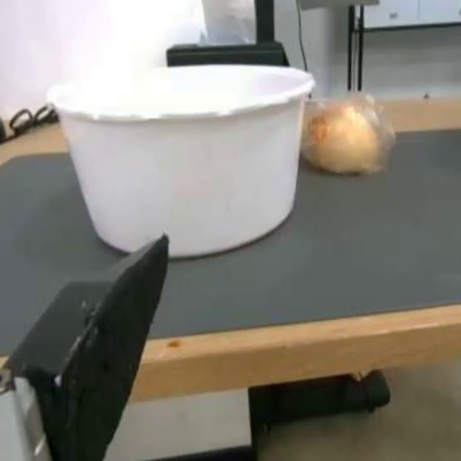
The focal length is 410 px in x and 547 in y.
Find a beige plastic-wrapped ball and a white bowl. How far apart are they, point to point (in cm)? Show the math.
Beige plastic-wrapped ball: pixel (347, 138), depth ≈ 46.3 cm
White bowl: pixel (184, 153), depth ≈ 28.9 cm
Offset in the image plane ≈ 14.7 cm
Depth offset = 46.3 - 28.9 = 17.4 cm
Total distance = sqrt(offset in the image plane^2 + depth offset^2) = sqrt(14.7^2 + 17.4^2) = 22.8 cm
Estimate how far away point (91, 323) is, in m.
0.089
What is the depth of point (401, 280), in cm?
30.4
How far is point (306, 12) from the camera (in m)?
2.778
